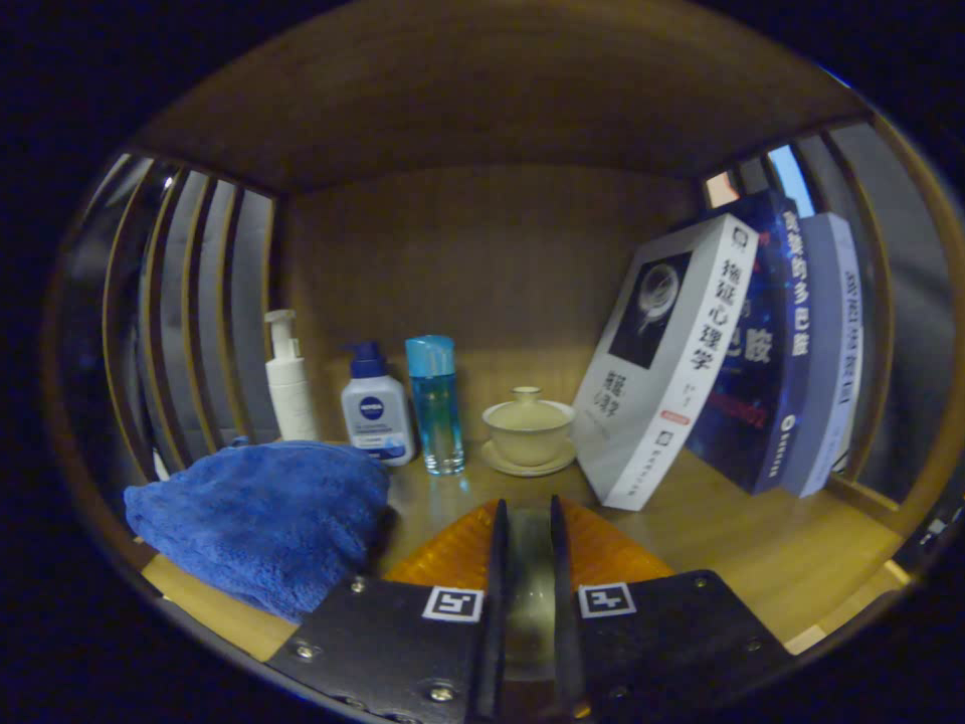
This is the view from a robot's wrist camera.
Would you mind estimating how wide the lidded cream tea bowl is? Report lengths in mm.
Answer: 67 mm.
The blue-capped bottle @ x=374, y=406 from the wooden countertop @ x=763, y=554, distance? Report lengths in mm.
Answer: 332 mm.
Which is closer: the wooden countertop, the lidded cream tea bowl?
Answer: The wooden countertop.
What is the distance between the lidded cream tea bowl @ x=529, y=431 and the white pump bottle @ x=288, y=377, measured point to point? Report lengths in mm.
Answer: 236 mm.
